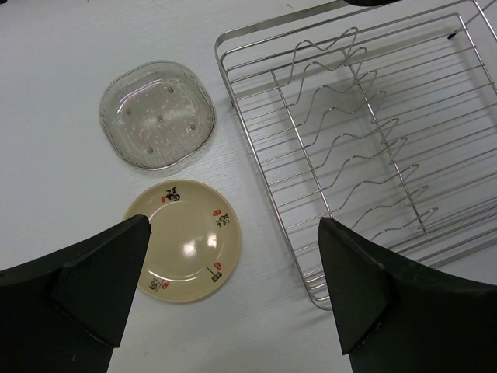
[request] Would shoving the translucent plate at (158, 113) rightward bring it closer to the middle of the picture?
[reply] yes
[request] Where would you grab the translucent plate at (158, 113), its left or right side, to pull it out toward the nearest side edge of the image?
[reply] left
